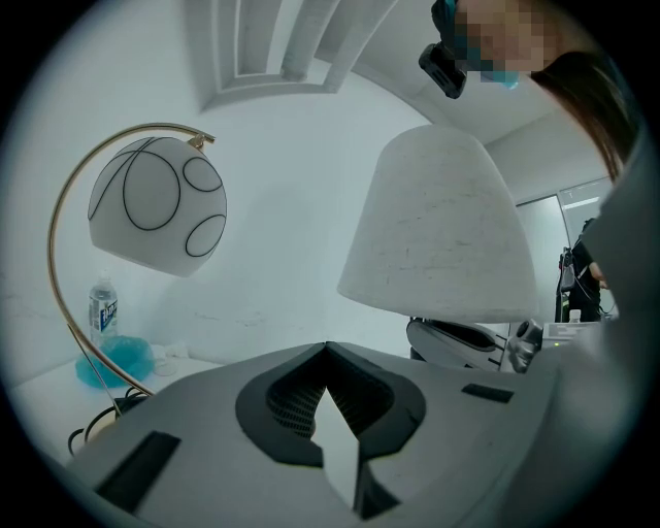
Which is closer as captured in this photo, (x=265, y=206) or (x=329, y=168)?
(x=265, y=206)

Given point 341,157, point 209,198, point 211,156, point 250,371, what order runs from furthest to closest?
point 341,157
point 211,156
point 209,198
point 250,371

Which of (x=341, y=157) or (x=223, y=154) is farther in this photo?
(x=341, y=157)

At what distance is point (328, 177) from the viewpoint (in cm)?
48.1

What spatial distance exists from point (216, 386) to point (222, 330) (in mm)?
392

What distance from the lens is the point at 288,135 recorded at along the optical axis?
446 millimetres

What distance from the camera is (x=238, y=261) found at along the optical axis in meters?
0.364

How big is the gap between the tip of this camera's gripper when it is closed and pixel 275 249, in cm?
34.4

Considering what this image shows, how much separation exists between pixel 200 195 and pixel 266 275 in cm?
32.1

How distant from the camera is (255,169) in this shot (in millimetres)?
396

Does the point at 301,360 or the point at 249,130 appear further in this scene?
the point at 249,130

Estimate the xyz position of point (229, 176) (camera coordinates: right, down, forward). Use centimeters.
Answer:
(-29.2, -25.4, 36.8)

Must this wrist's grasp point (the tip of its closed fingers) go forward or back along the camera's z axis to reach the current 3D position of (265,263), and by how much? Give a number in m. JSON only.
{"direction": "forward", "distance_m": 0.280}

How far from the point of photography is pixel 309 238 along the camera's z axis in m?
0.439

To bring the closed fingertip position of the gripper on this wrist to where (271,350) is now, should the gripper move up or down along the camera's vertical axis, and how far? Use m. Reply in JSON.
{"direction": "down", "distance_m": 0.181}

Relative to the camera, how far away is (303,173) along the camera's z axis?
1.479 feet

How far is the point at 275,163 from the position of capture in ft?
1.381

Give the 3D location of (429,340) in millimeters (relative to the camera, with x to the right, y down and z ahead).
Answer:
(93, 72, 124)

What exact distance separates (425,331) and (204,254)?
21.4cm

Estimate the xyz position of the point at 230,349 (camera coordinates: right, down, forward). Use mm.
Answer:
(-265, 223, 340)

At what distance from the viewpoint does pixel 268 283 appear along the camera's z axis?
1.277 ft

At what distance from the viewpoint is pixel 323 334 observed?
435mm

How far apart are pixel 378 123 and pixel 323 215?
0.669m

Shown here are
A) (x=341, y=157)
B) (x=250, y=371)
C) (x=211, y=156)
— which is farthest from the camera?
(x=341, y=157)

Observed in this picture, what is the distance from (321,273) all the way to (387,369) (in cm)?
38.2

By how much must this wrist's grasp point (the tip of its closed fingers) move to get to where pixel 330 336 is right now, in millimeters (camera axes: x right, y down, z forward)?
(-9, 163, 333)

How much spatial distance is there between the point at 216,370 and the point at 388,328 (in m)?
0.561
